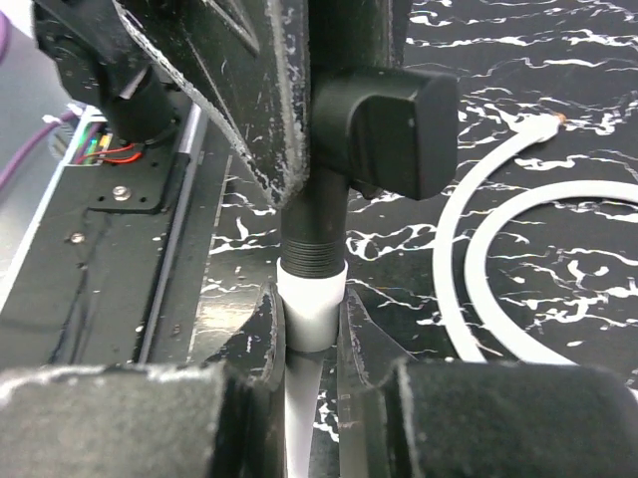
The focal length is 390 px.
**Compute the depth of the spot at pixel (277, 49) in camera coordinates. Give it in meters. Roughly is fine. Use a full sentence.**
Seen from the camera, the spot at pixel (277, 49) lies at a depth of 0.08 m.

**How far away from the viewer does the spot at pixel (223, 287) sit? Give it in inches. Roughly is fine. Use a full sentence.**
The camera is separated from the spot at pixel (223, 287) by 13 in.

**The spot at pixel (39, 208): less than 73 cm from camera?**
Yes.

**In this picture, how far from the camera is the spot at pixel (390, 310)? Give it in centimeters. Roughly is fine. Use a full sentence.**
The estimated depth of the spot at pixel (390, 310) from the camera is 31 cm.

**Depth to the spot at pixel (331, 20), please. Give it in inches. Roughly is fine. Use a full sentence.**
Relative to the camera, the spot at pixel (331, 20) sits at a depth of 4 in.

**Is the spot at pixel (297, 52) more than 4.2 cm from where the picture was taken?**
Yes.

